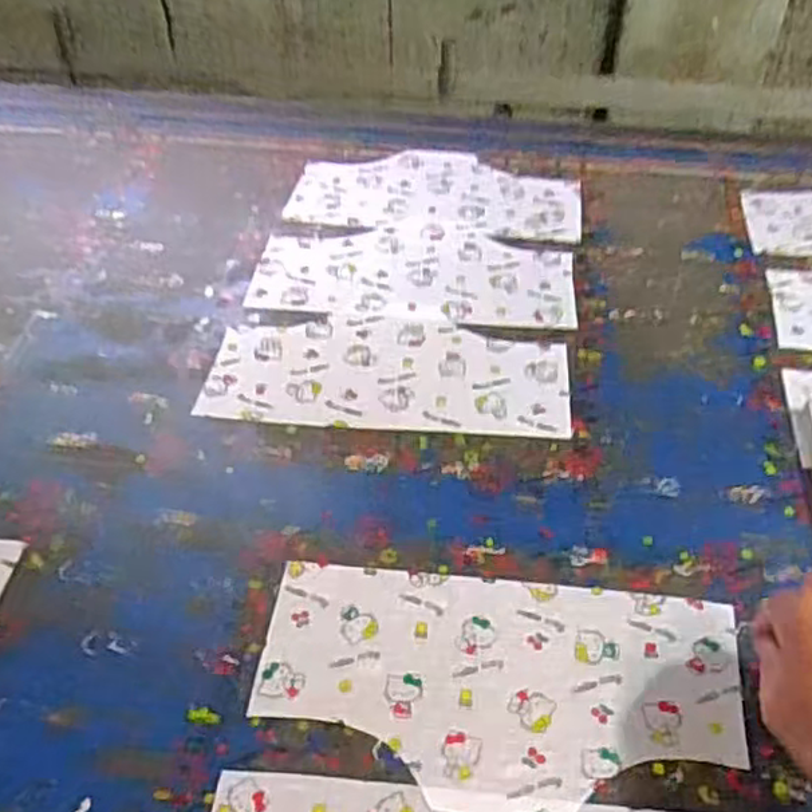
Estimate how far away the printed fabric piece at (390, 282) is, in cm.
83.2
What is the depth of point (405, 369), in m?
0.729
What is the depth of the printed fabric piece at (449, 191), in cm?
93.2
